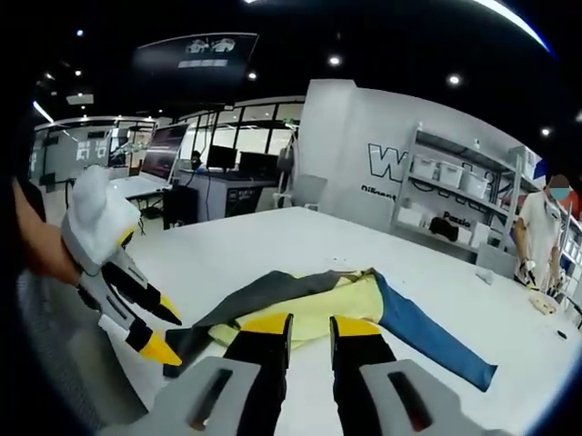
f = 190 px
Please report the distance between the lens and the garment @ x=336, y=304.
It's roughly 1.2 ft from the lens.
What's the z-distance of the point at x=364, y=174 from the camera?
I'd say 8.4 ft.
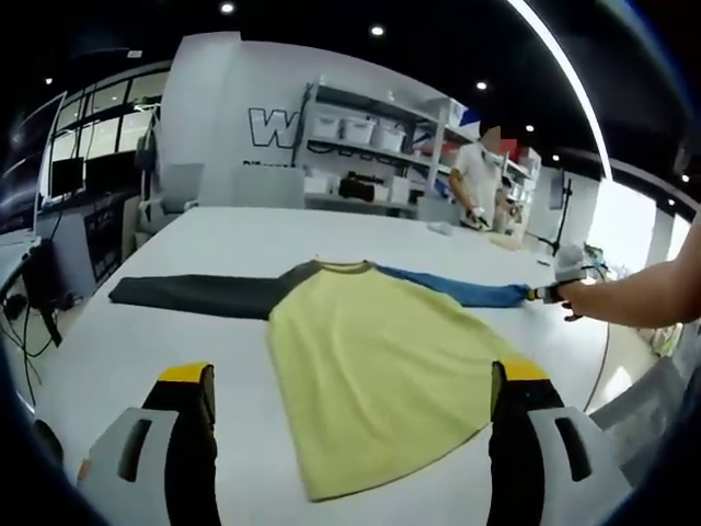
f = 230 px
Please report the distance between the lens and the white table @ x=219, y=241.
It's roughly 1.8 ft from the lens.
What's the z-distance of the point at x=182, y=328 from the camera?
I'd say 0.8 ft.
